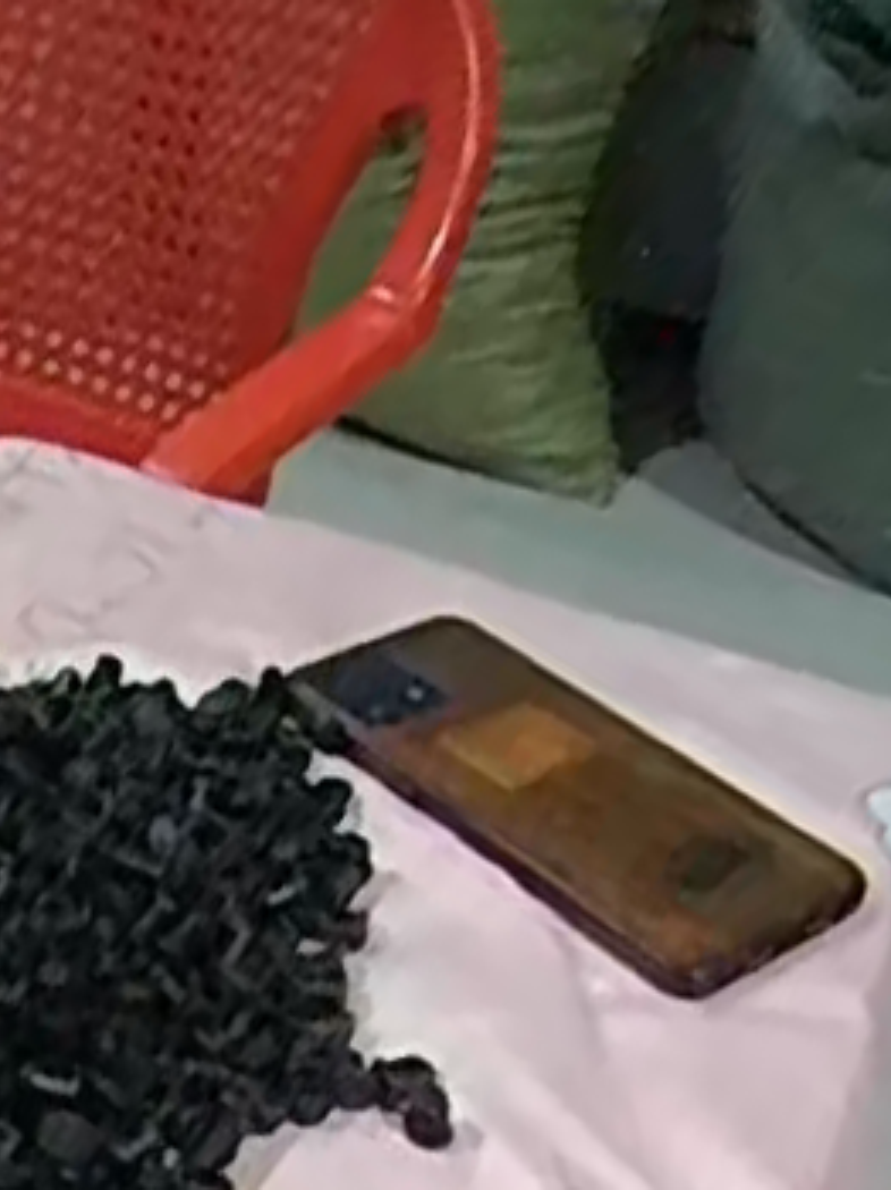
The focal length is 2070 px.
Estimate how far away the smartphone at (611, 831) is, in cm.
58.5
